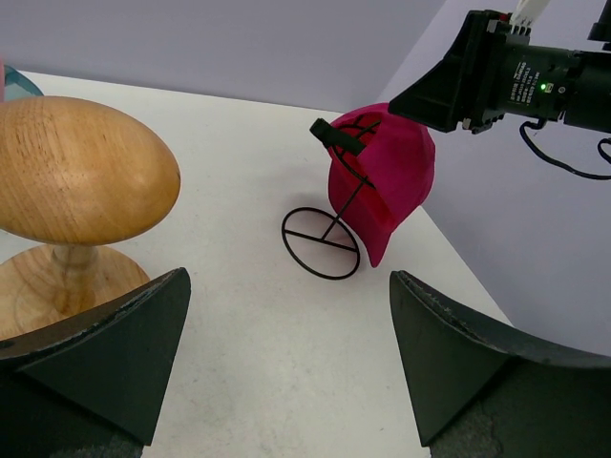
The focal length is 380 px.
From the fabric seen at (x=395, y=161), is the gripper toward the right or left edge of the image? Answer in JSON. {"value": "left"}
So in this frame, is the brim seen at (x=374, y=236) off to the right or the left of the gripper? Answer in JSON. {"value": "right"}
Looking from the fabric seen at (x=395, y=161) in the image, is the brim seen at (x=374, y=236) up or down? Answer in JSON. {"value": "down"}
